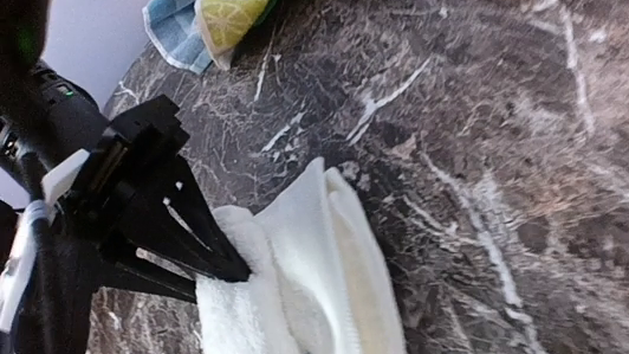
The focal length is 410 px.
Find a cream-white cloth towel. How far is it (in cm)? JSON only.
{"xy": [303, 340], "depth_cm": 17.7}
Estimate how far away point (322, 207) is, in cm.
21.0
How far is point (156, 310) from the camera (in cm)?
28.9
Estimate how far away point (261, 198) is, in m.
0.260
